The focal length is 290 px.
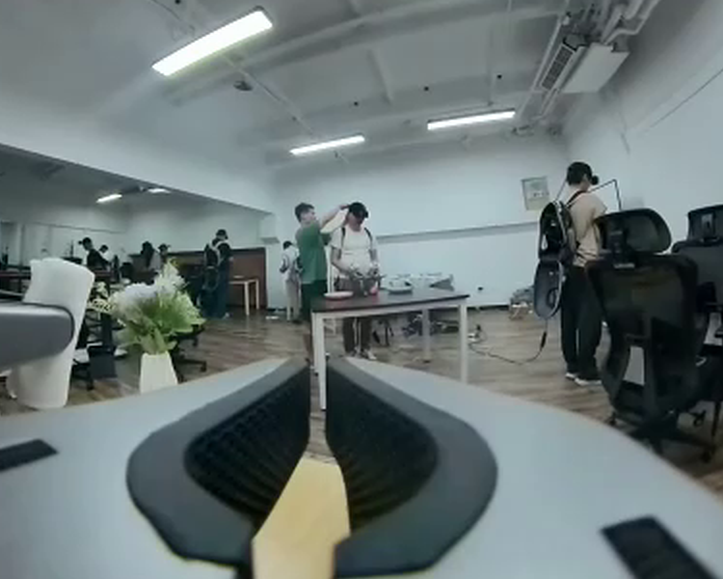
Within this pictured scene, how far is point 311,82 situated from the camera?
10.914 ft

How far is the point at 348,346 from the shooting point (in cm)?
318.3

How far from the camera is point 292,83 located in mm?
3297

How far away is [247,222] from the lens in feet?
18.72

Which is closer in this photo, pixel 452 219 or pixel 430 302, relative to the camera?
pixel 430 302

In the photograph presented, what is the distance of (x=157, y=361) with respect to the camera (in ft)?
1.46

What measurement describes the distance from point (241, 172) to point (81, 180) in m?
3.63

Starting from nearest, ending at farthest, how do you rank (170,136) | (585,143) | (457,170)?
(170,136) → (585,143) → (457,170)

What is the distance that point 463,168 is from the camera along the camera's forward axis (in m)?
5.11

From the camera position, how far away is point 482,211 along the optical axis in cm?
519.4

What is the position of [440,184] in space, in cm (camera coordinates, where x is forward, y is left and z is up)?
(523.6, -153.8, 192.4)

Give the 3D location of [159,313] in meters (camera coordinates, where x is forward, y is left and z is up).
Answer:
(0.434, 0.340, -0.056)

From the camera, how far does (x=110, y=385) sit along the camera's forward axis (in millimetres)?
2143

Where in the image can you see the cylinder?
(54, 288)

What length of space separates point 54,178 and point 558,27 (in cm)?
848.3

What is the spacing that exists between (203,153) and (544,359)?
5.25 metres

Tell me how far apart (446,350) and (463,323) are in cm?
117.6

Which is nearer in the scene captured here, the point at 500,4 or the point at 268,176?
the point at 500,4
